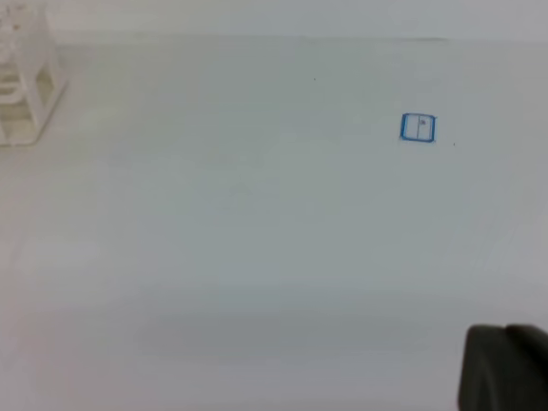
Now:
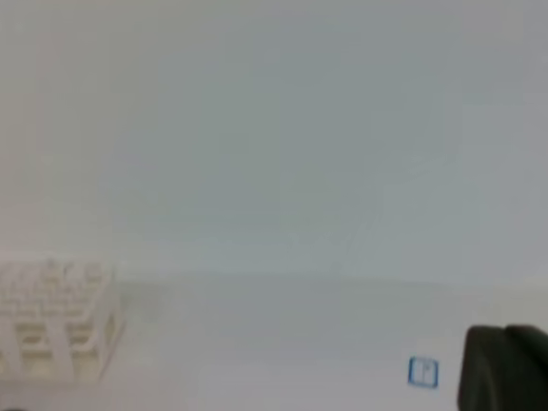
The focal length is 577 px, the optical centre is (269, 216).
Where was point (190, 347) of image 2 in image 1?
[146, 108]
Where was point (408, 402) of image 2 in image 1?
[400, 157]
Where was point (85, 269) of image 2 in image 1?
[4, 11]
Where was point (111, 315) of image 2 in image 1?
[46, 70]
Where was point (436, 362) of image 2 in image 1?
[433, 117]
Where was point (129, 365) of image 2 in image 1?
[73, 127]
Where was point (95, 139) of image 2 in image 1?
out of view
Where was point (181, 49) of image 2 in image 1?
out of view
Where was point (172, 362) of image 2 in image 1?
[125, 122]
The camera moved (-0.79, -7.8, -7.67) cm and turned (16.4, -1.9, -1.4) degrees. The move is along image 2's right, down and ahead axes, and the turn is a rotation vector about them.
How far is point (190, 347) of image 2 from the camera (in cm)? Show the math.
Same point in image 1: (146, 108)
Lens distortion: small
Corrected for the turn = (146, 108) rotated by (-16.4, 1.9, 1.4) degrees = (168, 272)
Disparity in y = 272 - 347 = -75 px
Pixels from centre = 272 - 216 = 56 px
Depth = (focal length * move down - pixels from centre * move ahead) / disparity = (577 * (-7.8) - 56 * (-7.67)) / (-75) = (-4500.6 - (-429.52)) / (-75) = -4071.08 / (-75) = 54.3 cm
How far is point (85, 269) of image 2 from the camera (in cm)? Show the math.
Same point in image 1: (4, 11)
Lens distortion: small
Corrected for the turn = (4, 11) rotated by (-16.4, 1.9, 1.4) degrees = (44, 180)
Disparity in y = 180 - 269 = -89 px
Pixels from centre = 180 - 216 = -36 px
Depth = (focal length * move down - pixels from centre * move ahead) / disparity = (577 * (-7.8) - (-36) * (-7.67)) / (-89) = (-4500.6 - 276.12) / (-89) = -4776.72 / (-89) = 53.7 cm
